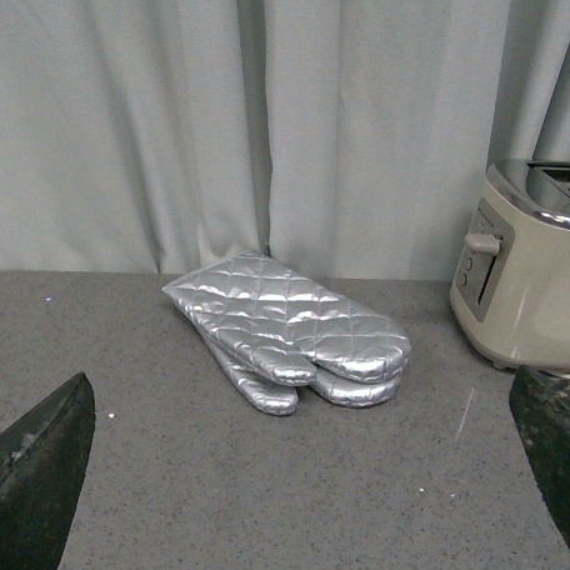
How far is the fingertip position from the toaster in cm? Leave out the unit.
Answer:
44.9
